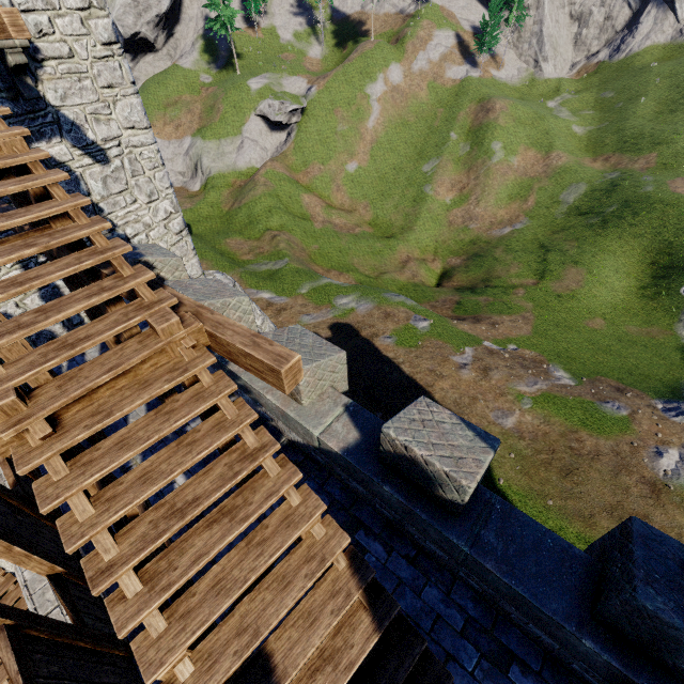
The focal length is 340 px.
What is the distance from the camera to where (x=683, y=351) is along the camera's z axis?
27.2 metres

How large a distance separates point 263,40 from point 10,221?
75950 millimetres

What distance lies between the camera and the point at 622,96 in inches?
1988

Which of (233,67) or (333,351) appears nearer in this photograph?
(333,351)

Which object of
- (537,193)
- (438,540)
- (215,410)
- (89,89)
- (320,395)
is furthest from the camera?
(537,193)

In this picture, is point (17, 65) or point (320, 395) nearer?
point (320, 395)

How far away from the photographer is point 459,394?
21766mm

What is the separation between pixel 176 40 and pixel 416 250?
55958 millimetres

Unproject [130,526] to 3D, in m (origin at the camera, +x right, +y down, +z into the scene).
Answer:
(-1.85, 1.61, 2.99)

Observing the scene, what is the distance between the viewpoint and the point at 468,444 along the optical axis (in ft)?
15.7

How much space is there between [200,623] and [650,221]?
1919 inches

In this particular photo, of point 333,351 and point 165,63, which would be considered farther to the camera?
point 165,63

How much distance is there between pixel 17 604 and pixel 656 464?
2636 cm

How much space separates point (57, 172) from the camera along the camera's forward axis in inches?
154

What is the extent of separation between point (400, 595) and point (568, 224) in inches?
1867

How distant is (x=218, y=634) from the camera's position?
2.86m

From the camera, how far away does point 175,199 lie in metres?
11.5

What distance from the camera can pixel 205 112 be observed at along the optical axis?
171 ft

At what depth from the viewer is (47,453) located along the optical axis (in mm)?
2895

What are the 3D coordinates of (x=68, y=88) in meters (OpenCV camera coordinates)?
(-6.45, -6.00, 8.08)

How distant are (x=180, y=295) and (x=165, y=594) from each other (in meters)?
3.14

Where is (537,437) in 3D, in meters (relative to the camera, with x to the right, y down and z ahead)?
(11.06, 5.42, 19.39)

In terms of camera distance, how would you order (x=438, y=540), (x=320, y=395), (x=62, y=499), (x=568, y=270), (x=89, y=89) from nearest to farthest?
(x=62, y=499) → (x=438, y=540) → (x=320, y=395) → (x=89, y=89) → (x=568, y=270)
